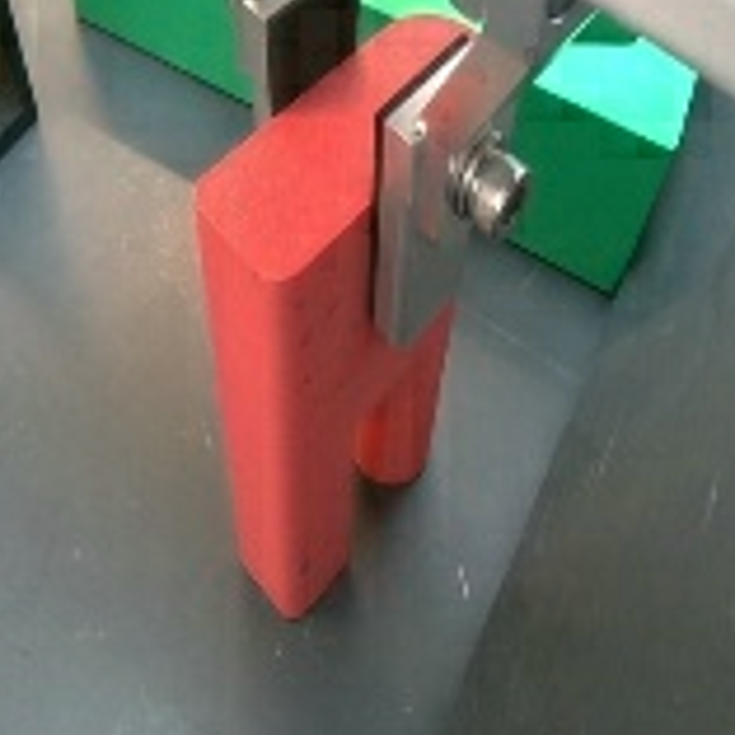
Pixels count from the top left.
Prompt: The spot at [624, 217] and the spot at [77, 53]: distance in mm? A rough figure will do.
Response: Around 212 millimetres.

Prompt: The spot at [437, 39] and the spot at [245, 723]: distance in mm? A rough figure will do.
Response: Around 128 millimetres.

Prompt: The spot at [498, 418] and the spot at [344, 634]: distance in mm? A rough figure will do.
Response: Around 71 millimetres.

